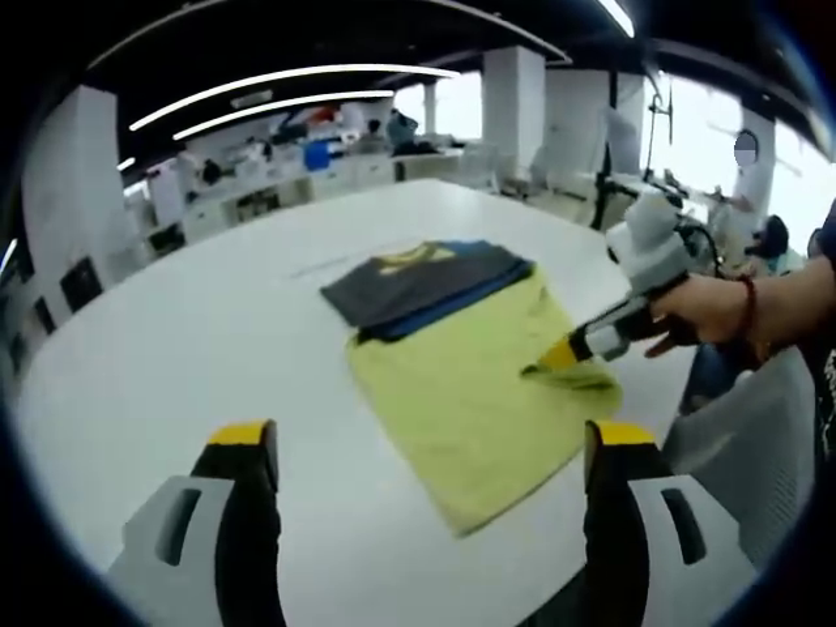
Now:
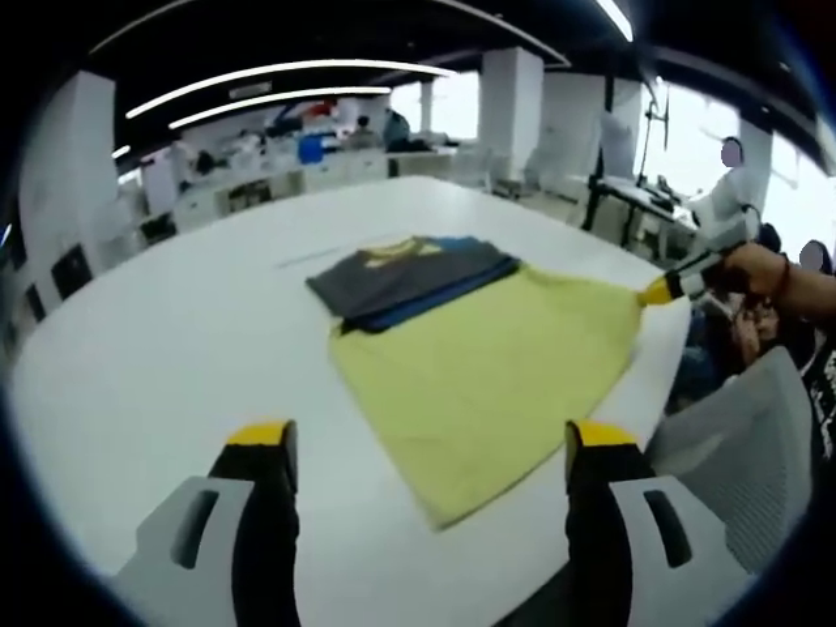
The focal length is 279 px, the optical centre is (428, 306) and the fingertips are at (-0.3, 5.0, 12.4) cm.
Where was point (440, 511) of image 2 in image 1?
[460, 516]
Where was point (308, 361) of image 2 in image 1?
[325, 371]
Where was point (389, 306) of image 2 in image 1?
[405, 314]
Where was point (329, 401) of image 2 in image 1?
[347, 411]
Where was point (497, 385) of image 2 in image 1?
[514, 391]
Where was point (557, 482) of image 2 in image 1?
[577, 483]
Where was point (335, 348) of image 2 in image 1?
[351, 358]
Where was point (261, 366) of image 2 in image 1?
[277, 377]
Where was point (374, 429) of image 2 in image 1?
[391, 437]
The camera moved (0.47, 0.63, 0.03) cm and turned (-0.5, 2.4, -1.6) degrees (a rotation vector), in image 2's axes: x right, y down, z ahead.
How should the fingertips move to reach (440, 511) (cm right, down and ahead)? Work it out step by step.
In image 1: (460, 516)
Lens distortion: too large to triangulate
Depth by eye ≈ 16.2 cm
Right of the camera ≈ 0.8 cm
Down from the camera ≈ 14.8 cm
From the fingertips = (right, down, depth) - fingertips = (0.8, 14.8, 16.2) - (-0.3, 5.0, 12.4) = (1.1, 9.8, 3.8) cm
Is that point where the fingertips would close? no
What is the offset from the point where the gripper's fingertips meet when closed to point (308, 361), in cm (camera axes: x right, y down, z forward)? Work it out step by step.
In image 1: (325, 371)
Lens distortion: small
Without the rotation = (325, 371) rotated by (0.5, -2.4, 1.6) degrees = (310, 366)
Parallax in y = 366 - 361 = 5 px, too small to triangulate
Depth by eye ≈ 28.1 cm
Right of the camera ≈ -13.1 cm
Down from the camera ≈ 6.0 cm
From the fingertips = (right, down, depth) - fingertips = (-13.1, 6.0, 28.1) - (-0.3, 5.0, 12.4) = (-12.8, 1.0, 15.7) cm
Is that point where the fingertips would close? no
